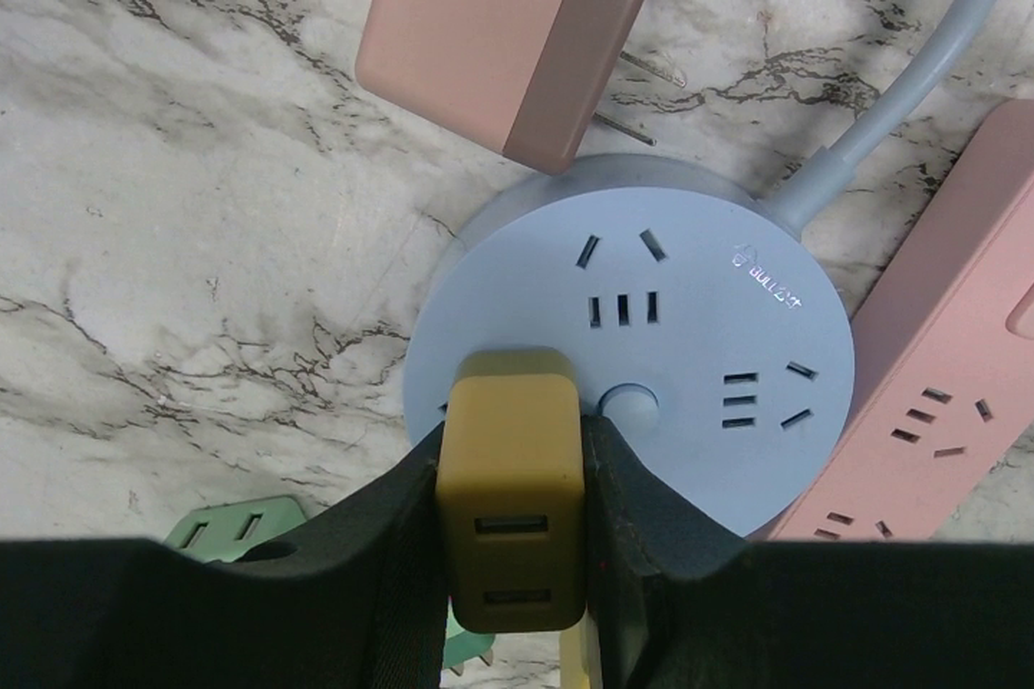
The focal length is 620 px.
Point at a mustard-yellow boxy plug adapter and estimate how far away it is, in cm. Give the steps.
Pixel: (510, 431)
Opposite edges: (510, 352), (510, 632)
Size in the image = 632 - 352 = 280 px
Real size: about 5.6 cm
Distance = focal length * real size / size in the image = 620 * 5.6 / 280 = 12.4 cm
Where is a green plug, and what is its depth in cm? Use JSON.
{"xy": [233, 528], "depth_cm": 18.6}
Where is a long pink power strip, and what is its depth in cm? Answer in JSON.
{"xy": [1001, 373], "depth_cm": 14.4}
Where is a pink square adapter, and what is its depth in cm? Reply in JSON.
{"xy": [491, 66], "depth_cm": 11.3}
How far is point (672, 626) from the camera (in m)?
0.050
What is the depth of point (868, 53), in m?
0.137
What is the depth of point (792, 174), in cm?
15.0
